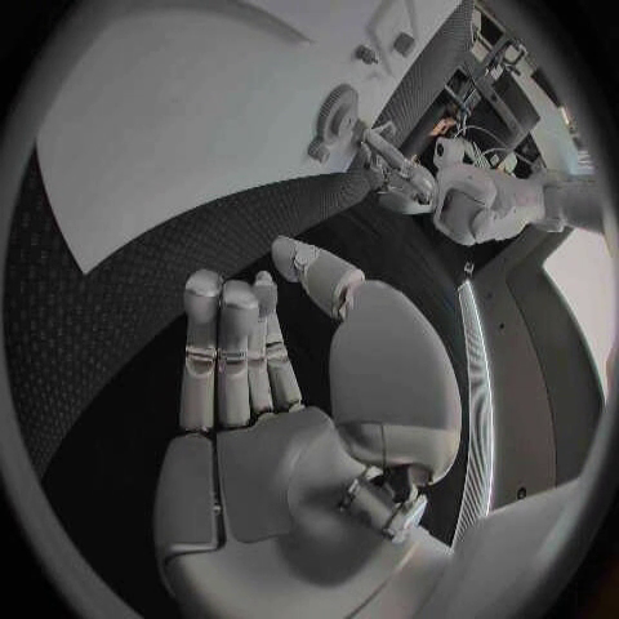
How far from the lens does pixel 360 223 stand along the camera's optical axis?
1770mm

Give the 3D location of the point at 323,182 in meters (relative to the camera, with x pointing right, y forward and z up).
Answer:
(0.033, 0.276, 0.179)

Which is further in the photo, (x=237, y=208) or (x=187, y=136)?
(x=237, y=208)

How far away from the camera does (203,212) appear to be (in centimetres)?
12.5

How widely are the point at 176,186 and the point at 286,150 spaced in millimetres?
111

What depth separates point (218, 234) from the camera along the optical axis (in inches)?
6.38

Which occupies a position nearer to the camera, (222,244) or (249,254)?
(222,244)

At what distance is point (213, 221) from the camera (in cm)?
14.3

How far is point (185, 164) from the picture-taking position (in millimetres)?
80

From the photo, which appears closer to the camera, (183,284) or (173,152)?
(173,152)

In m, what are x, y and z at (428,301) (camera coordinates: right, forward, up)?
(1.348, 1.600, 0.065)

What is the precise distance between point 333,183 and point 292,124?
0.722ft

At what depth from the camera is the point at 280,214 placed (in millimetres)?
245

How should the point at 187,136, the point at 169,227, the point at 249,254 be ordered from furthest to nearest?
the point at 249,254 → the point at 169,227 → the point at 187,136

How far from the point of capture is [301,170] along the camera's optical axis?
19.4 cm

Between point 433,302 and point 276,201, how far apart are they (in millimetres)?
2014

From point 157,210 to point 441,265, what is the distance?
250.9 cm

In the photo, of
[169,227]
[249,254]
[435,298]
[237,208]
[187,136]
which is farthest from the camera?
[435,298]

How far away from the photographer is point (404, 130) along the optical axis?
0.38 meters

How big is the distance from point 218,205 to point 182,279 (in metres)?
0.07

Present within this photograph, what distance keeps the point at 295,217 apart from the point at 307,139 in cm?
14.5

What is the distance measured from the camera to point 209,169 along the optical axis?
99 millimetres

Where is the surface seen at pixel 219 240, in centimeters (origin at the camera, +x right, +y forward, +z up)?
(-9.2, 17.1, 6.0)
